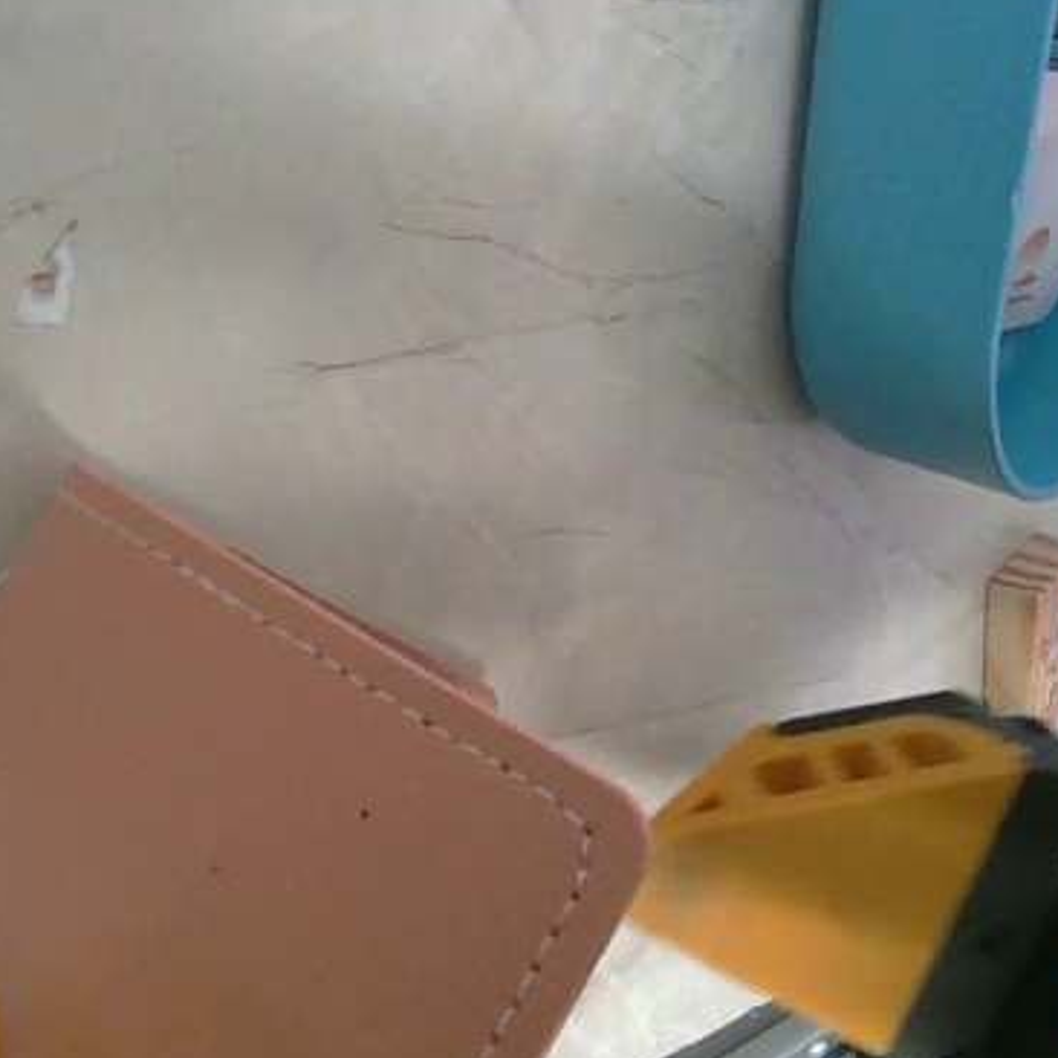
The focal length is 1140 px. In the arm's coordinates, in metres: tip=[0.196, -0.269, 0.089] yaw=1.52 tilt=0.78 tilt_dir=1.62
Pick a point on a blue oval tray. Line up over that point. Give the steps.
Blue oval tray: pixel (917, 250)
Spot straight below the gripper: (122, 703)
Offset right in the picture: about 0.119 m
Offset up in the picture: about 0.047 m
Picture right, in the arm's axes = (cos(yaw), sin(yaw)) = (cos(1.52), sin(1.52)) = (0.051, 0.999)
Picture up, in the arm's axes = (-sin(yaw), cos(yaw)) = (-0.999, 0.051)
Move = offset right * picture right + offset up * picture up = 0.119 * (0.051, 0.999) + 0.047 * (-0.999, 0.051) = (-0.041, 0.121) m
Target = tip + move = (0.196, -0.269) + (-0.041, 0.121) = (0.155, -0.148) m
Length of the move = sqrt((-0.041)^2 + 0.121^2) = 0.128 m
Lined up before the move (within 0.02 m)? 0.128 >= 0.02, so no
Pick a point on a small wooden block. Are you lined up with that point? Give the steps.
Small wooden block: pixel (1033, 622)
Spot straight below the gripper: (122, 703)
Offset right in the picture: about 0.241 m
Offset up in the picture: about -0.062 m (measured in the arm's xy plane; from this camera angle, the point appears above the landing spot)
Picture right, in the arm's axes = (cos(yaw), sin(yaw)) = (cos(1.52), sin(1.52)) = (0.051, 0.999)
Picture up, in the arm's axes = (-sin(yaw), cos(yaw)) = (-0.999, 0.051)
Move = offset right * picture right + offset up * picture up = 0.241 * (0.051, 0.999) + (-0.062) * (-0.999, 0.051) = (0.074, 0.238) m
Target = tip + move = (0.196, -0.269) + (0.074, 0.238) = (0.270, -0.031) m
Length of the move = sqrt(0.074^2 + 0.238^2) = 0.249 m
Lined up (within 0.02 m)? 0.249 >= 0.02, so no
